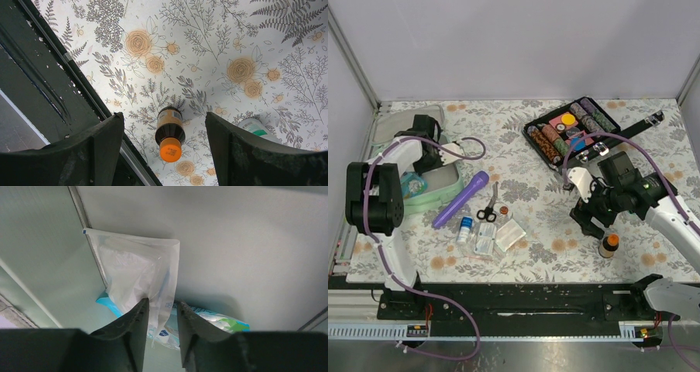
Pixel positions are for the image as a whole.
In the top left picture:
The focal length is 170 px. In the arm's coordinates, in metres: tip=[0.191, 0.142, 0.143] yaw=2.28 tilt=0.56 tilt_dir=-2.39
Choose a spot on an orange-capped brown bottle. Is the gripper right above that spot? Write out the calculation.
Orange-capped brown bottle: pixel (170, 133)
Going straight down, the gripper lands at: (167, 79)
Offset right in the image ≈ 0.004 m
Offset up in the image ≈ -0.058 m
Image right, in the arm's axes = (cos(yaw), sin(yaw)) = (cos(2.28), sin(2.28)) = (-0.651, 0.759)
Image up, in the arm's axes = (-sin(yaw), cos(yaw)) = (-0.759, -0.651)
Move = offset right × image right + offset up × image up = 0.004 × (-0.651, 0.759) + (-0.058) × (-0.759, -0.651) = (0.041, 0.041) m
New position = tip + move = (0.191, 0.142) + (0.041, 0.041) = (0.232, 0.183) m
Length of the move = √(0.041² + 0.041²) = 0.058 m
Lined up (within 0.02 m)? 0.058 ≥ 0.02, so no
